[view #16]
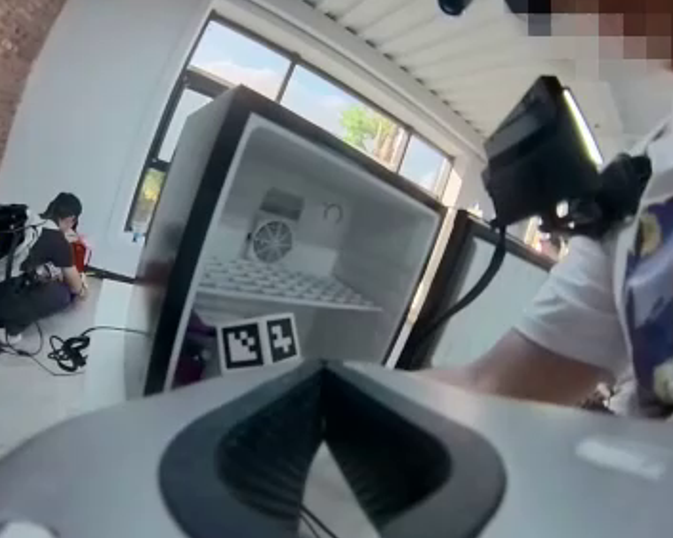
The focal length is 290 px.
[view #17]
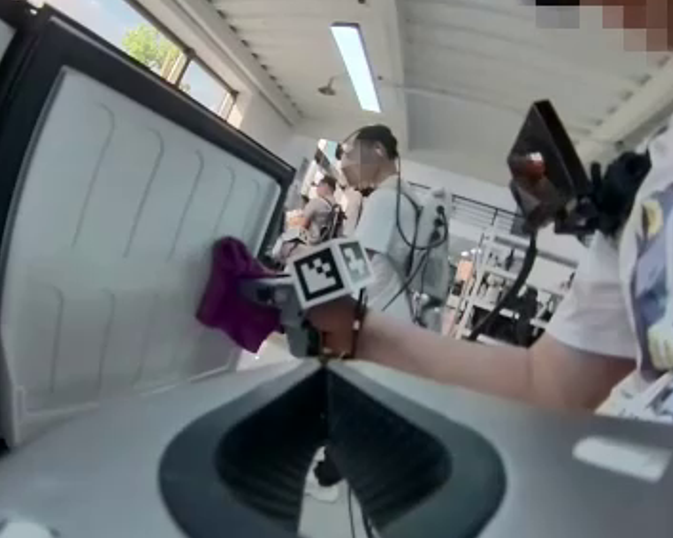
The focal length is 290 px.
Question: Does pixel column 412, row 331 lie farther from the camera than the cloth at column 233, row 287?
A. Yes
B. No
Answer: B

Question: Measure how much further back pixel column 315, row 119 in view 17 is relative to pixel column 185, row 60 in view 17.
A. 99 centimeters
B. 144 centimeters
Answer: B

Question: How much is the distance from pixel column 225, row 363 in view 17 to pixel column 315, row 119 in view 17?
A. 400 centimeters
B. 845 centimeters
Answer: A

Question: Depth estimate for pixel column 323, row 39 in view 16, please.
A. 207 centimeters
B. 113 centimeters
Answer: A

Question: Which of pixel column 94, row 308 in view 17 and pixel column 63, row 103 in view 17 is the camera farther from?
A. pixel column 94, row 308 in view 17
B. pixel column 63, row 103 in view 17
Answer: A

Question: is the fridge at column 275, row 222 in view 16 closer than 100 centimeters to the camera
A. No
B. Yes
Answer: B

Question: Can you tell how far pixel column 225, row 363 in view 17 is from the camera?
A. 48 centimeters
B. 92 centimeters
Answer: A

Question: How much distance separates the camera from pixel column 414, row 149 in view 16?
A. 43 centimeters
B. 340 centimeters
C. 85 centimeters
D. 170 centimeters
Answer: B

